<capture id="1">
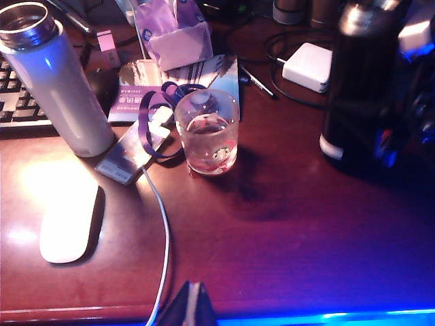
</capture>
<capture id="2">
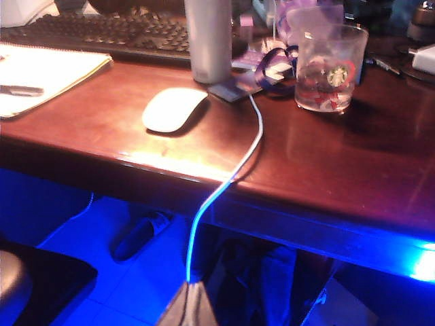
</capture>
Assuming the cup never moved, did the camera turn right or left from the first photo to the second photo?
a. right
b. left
b.
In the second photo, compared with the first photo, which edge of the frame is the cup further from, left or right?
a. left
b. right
a.
